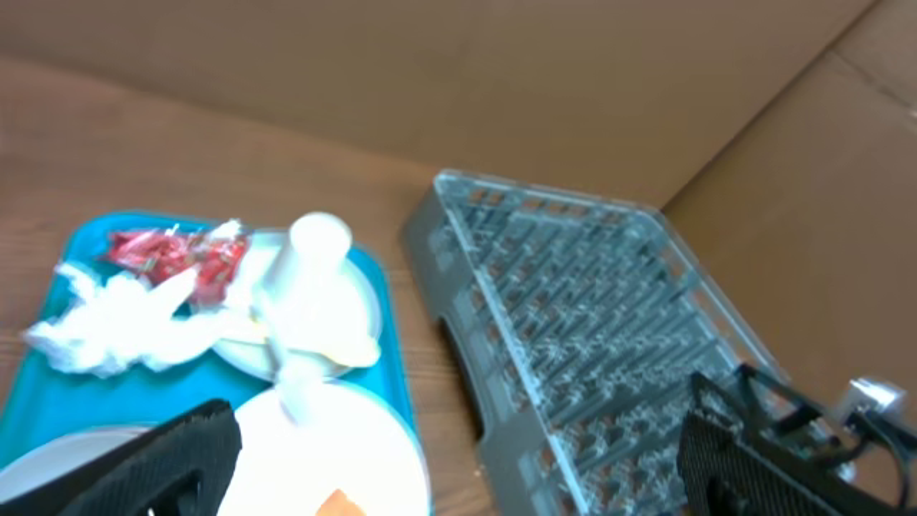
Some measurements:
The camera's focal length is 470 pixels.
<question>Tell me the distance from the viewpoint to the teal tray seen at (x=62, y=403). [inches] Answer in JSON.</question>
<answer>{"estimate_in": 13.5}</answer>
<question>Is 11 inches more than the distance from the fingertips to the red candy wrapper? Answer in JSON.</question>
<answer>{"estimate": false}</answer>
<question>Left of the end effector or right of it, where's the teal tray? Answer in JSON.</question>
<answer>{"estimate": "left"}</answer>
